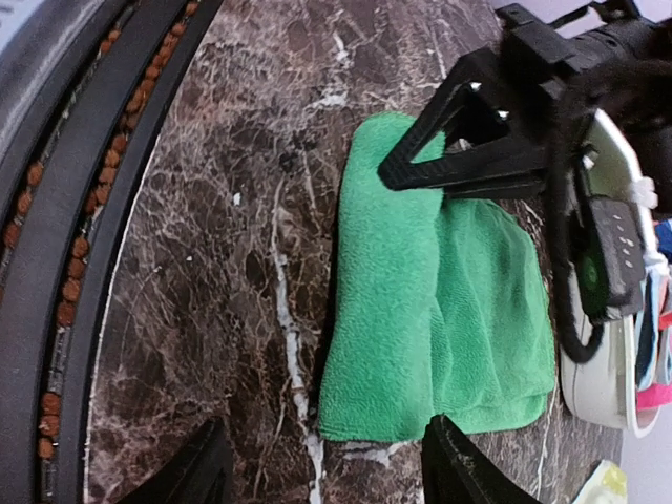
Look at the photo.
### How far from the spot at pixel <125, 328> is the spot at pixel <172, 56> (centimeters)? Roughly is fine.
About 13 centimeters apart.

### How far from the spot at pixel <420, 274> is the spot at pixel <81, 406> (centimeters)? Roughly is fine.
About 14 centimeters apart.

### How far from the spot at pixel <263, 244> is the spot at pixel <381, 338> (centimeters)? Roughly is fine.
About 6 centimeters apart.

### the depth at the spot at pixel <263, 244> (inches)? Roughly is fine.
Approximately 6 inches.

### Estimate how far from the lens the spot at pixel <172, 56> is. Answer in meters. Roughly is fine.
It's about 0.15 meters away.

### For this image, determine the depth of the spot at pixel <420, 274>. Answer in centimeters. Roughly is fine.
About 14 centimeters from the camera.

